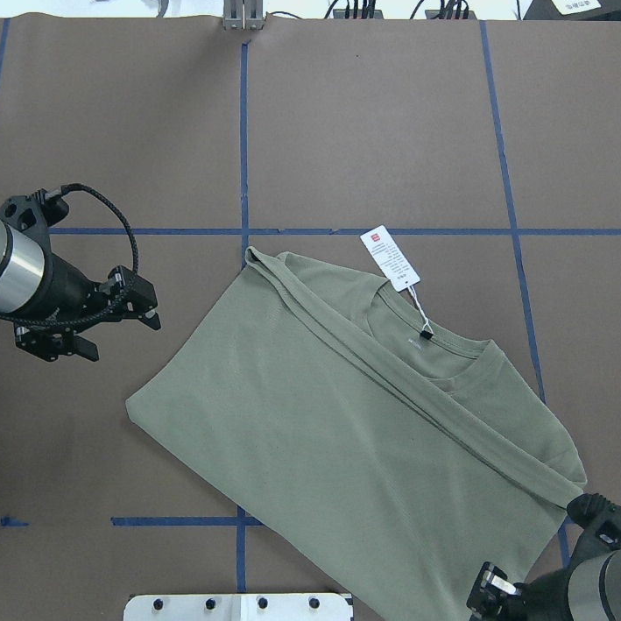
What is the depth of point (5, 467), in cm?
77.4
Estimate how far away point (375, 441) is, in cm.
78.6
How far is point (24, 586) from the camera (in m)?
0.73
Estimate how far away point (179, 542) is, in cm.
74.5
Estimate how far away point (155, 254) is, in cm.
88.8
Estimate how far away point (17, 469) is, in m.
0.77
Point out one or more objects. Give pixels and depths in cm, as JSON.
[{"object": "aluminium frame post", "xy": [242, 10], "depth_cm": 99.1}]
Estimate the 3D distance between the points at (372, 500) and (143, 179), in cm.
56.3
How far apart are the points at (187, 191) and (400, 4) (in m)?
0.62
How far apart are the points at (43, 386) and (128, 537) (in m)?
0.23
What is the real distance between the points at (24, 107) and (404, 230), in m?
0.62
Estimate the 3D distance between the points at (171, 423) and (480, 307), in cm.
45.4
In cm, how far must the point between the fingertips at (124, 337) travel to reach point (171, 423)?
13.5
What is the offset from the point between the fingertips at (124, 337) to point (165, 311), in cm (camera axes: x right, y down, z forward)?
2.6, -2.9, 14.3
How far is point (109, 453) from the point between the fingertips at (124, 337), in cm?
17.5
